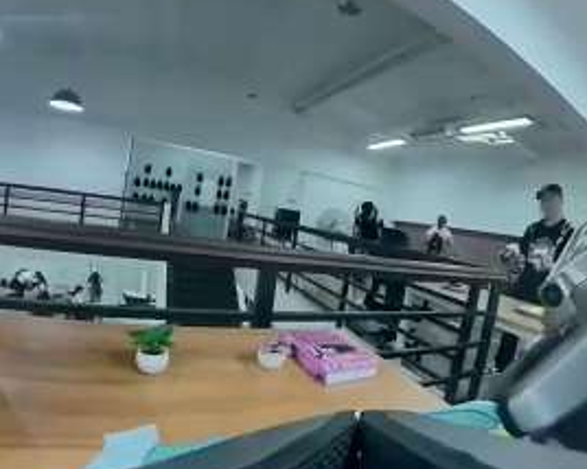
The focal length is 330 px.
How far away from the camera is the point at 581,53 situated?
1.61m

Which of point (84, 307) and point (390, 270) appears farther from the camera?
point (390, 270)

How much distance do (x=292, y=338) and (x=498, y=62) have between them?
5.631 feet

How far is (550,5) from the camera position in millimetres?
1441

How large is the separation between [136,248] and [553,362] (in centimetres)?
94.4

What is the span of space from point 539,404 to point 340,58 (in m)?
4.66

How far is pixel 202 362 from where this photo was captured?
0.69 metres

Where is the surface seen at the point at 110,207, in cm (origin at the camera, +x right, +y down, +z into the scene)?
(-301.7, -46.5, 528.8)

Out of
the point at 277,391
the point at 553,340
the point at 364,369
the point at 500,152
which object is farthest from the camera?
the point at 500,152

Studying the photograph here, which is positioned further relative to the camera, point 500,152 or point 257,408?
point 500,152

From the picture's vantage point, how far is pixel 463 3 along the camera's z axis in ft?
3.78

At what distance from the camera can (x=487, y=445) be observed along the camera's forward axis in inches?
2.42

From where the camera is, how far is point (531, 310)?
1.68m

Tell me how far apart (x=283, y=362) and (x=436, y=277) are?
0.86 m

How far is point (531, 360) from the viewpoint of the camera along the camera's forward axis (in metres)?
0.17

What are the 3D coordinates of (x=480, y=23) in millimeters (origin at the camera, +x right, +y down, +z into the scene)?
(796, -968, 1202)

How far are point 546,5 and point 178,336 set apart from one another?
97.88 inches

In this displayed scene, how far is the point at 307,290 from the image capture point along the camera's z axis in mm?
3822

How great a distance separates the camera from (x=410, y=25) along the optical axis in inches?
120.70

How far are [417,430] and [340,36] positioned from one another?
425.9cm

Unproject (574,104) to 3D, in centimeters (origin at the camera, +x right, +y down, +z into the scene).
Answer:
(175.7, -88.0, 159.9)

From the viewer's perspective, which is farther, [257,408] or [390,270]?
[390,270]

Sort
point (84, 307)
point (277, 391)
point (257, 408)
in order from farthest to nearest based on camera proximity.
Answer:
point (84, 307)
point (277, 391)
point (257, 408)
